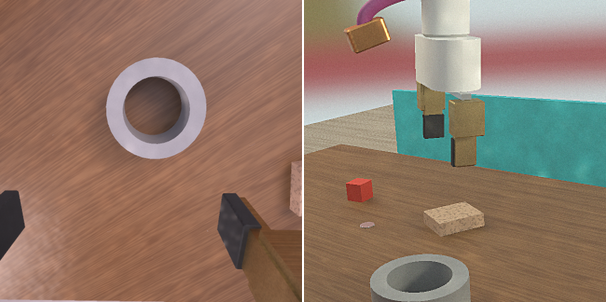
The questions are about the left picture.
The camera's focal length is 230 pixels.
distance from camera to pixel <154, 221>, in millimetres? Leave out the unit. 357
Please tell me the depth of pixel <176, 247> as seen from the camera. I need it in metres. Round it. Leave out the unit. 0.37
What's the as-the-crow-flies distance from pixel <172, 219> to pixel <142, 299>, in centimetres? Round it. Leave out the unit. 16
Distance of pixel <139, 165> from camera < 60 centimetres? Yep
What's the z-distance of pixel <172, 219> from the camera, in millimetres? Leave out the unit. 358
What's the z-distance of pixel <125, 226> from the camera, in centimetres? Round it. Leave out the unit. 36
